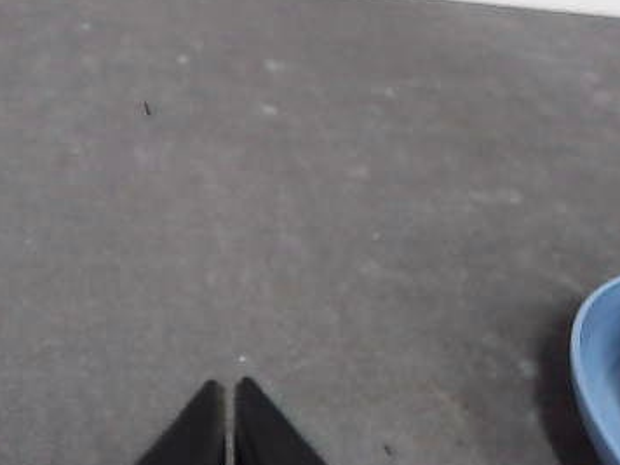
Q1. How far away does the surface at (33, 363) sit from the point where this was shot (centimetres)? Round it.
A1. 28 cm

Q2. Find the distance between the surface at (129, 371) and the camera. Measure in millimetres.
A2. 284 mm

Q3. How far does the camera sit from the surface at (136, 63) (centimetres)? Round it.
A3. 51 cm

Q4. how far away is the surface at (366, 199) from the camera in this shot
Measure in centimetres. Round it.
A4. 42 cm

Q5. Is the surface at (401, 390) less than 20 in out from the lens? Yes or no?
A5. yes

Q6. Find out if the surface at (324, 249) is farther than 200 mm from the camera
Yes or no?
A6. yes

